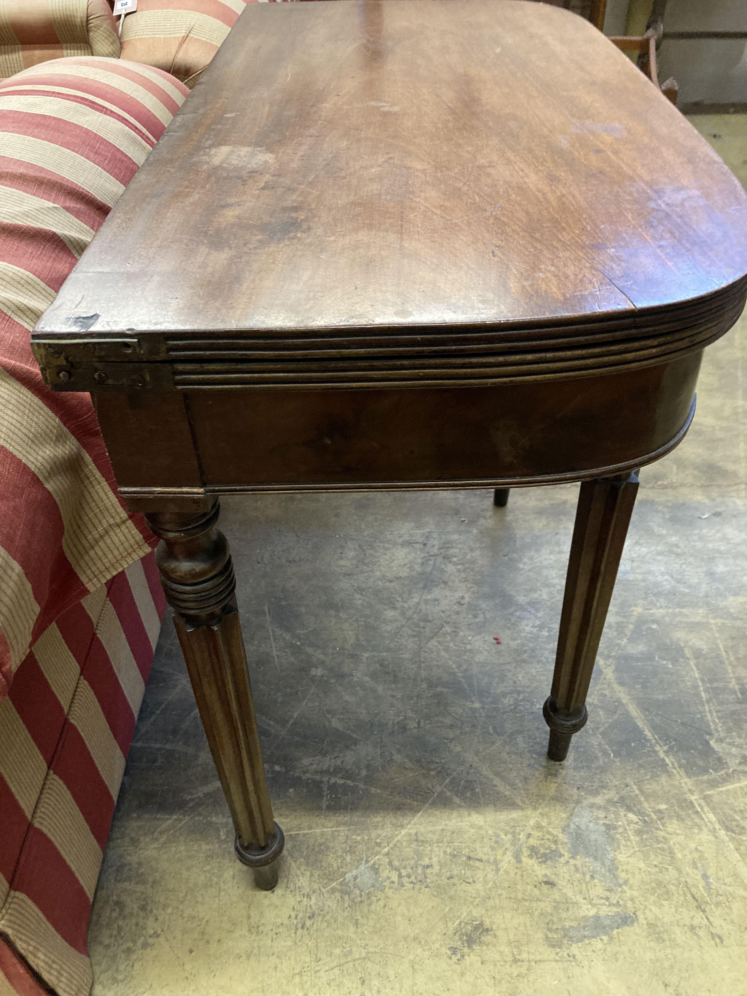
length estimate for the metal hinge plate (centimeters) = 9.3
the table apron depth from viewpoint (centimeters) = 81.5
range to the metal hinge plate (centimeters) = 76.7
